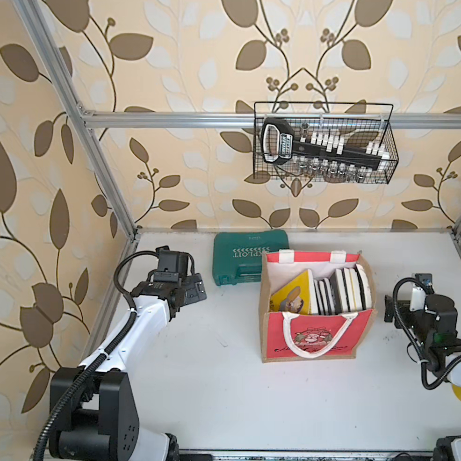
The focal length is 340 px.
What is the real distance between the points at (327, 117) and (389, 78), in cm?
17.2
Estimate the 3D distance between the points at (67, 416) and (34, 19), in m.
0.83
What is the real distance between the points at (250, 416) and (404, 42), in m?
1.14
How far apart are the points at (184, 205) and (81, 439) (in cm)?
85.4
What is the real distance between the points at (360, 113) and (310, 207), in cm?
34.8
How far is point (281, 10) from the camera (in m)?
0.76
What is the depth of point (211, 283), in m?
1.07
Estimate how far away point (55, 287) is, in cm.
86.2
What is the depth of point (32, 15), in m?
0.74
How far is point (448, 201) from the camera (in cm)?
115.6
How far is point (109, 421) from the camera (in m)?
0.43
